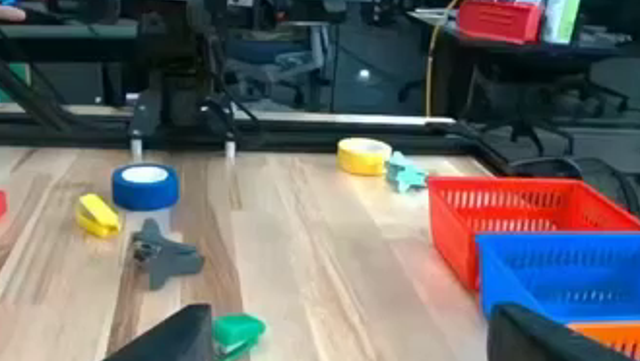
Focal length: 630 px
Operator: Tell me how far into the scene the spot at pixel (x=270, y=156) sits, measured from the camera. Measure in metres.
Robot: 0.747 metres.
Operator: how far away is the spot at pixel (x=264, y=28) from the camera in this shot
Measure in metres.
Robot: 0.575 metres.
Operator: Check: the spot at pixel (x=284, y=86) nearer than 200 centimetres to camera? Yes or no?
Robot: No.
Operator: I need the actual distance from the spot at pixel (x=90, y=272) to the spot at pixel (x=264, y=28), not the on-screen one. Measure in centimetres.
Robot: 26.5 centimetres.
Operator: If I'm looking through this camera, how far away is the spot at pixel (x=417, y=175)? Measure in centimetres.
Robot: 68.7 centimetres.
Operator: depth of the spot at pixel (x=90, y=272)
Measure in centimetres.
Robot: 46.0 centimetres.
